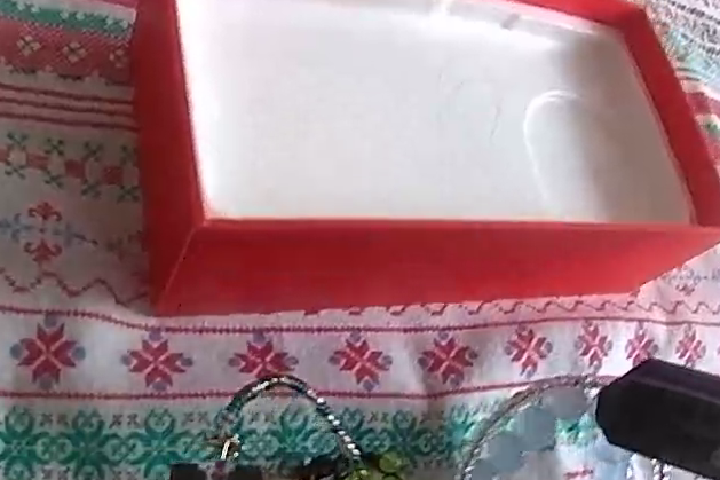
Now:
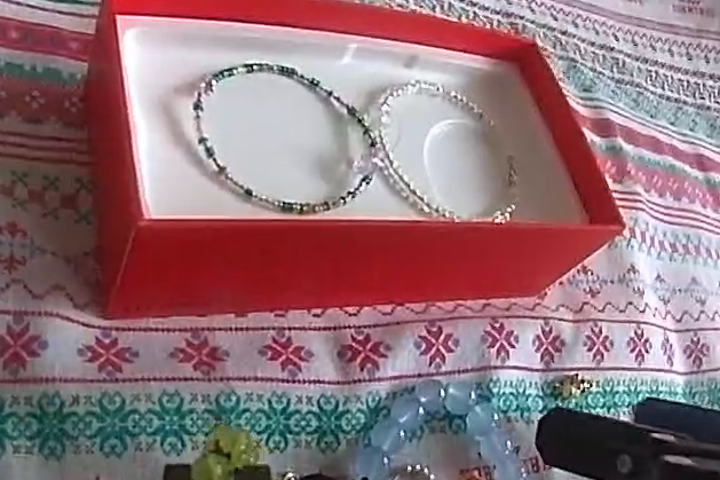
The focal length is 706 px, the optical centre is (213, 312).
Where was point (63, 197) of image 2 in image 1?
[106, 169]
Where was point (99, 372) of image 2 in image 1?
[145, 385]
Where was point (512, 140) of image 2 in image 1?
[614, 115]
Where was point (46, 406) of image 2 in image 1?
[82, 426]
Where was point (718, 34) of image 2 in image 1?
out of view
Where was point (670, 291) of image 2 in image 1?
out of view
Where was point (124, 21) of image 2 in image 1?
out of view
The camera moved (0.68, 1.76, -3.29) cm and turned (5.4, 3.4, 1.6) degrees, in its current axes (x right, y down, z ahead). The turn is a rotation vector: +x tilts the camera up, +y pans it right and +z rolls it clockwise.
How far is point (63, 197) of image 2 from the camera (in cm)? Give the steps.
Match in image 1: (106, 169)
Lens distortion: small
Without the rotation = (106, 169) rotated by (-5.4, -3.4, -1.6) degrees = (62, 240)
Shift in y = 240 - 197 = 43 px
Pixels from centre = 240 - 312 = -72 px
Depth = (focal length * move down - pixels from centre * move ahead) / shift = (706 * 1.76 - (-72) * (-3.29)) / 43 = (1242.56 - 236.88) / 43 = 1005.68 / 43 = 23.4 cm
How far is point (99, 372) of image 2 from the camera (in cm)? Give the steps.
Match in image 1: (145, 385)
Lens distortion: small
Without the rotation = (145, 385) rotated by (-5.4, -3.4, -1.6) degrees = (104, 456)
Shift in y = 456 - 372 = 84 px
Pixels from centre = 456 - 312 = 144 px
Depth = (focal length * move down - pixels from centre * move ahead) / shift = (706 * 1.76 - 144 * (-3.29)) / 84 = (1242.56 - (-473.76)) / 84 = 1716.32 / 84 = 20.4 cm
